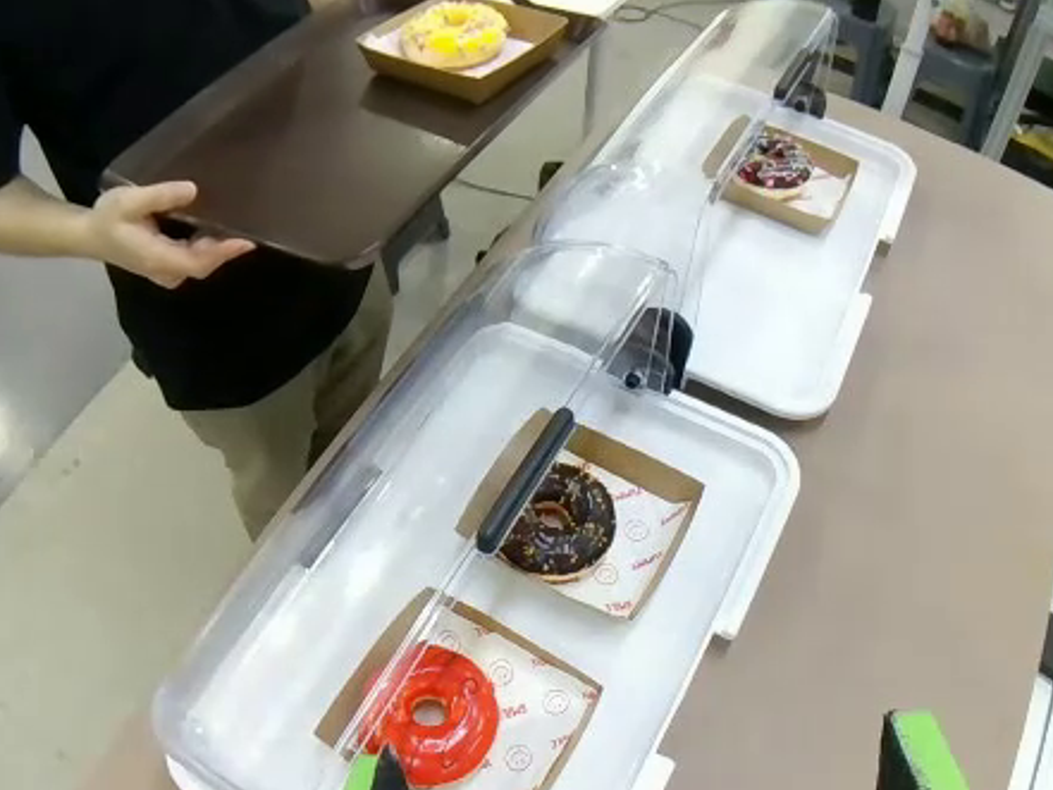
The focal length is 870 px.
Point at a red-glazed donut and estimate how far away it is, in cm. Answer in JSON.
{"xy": [438, 755], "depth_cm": 54.1}
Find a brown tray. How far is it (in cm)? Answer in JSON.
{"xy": [316, 153], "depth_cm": 57.4}
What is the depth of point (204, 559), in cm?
166.2
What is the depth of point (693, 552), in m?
0.685
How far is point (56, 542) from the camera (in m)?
1.624
